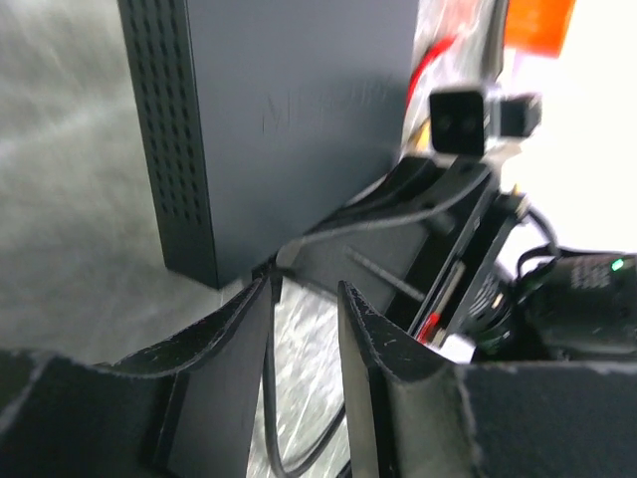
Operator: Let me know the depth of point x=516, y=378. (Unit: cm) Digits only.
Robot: 3.2
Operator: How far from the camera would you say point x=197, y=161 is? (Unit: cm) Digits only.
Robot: 10.6
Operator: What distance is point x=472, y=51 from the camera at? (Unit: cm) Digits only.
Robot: 44.5
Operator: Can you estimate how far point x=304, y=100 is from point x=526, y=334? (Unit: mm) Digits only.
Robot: 223
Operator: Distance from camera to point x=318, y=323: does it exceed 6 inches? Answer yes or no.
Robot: Yes
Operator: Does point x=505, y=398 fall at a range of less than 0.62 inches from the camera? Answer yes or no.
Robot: No
